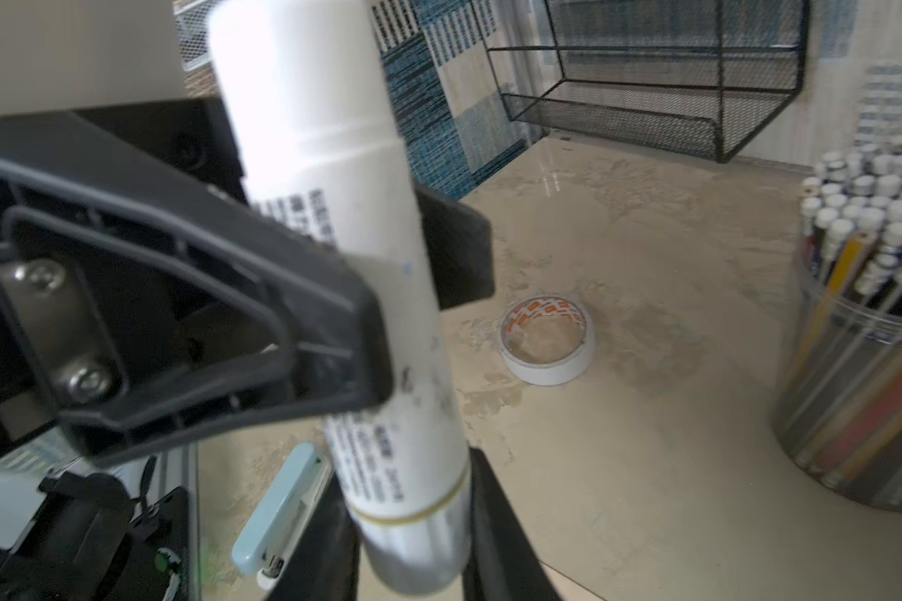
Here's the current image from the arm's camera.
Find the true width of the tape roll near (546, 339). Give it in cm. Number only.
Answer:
8.9
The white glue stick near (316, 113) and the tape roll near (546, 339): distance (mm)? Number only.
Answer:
404
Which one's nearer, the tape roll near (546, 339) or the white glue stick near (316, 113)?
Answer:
white glue stick
